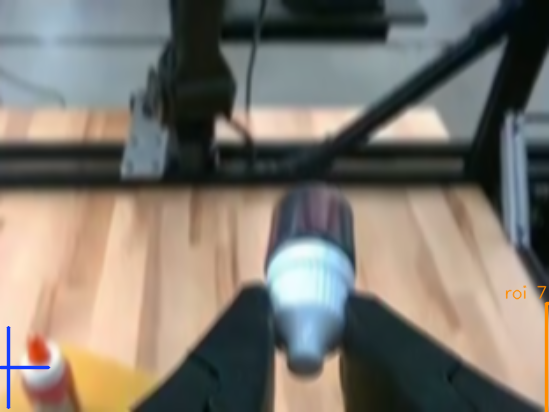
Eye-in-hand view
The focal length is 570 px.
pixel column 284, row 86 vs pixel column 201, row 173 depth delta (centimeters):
180.0
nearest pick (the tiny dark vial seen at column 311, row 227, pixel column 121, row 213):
tiny dark vial seen at column 311, row 227
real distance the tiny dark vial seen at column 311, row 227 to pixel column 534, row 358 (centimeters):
49.5
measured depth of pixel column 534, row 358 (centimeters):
52.7
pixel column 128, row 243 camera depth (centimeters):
60.5
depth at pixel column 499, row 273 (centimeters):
60.9
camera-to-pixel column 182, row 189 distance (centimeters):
67.9
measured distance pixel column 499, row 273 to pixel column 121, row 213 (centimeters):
42.2
